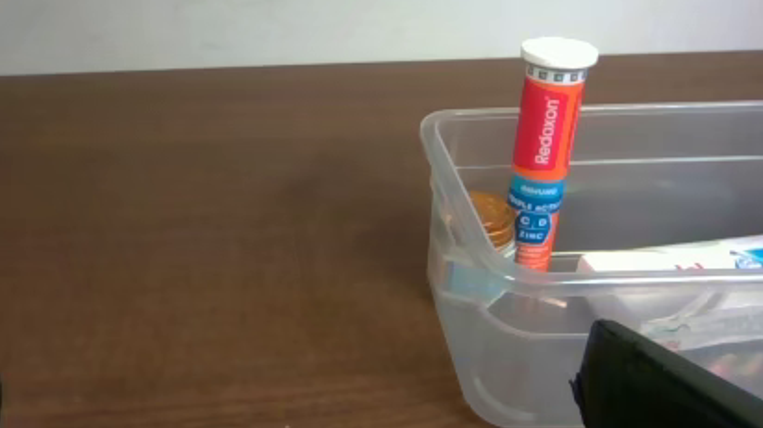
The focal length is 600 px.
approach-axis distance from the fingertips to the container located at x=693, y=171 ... 0.22 meters
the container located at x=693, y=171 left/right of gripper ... right
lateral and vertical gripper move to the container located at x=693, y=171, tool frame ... right 0.22 meters, down 0.08 meters
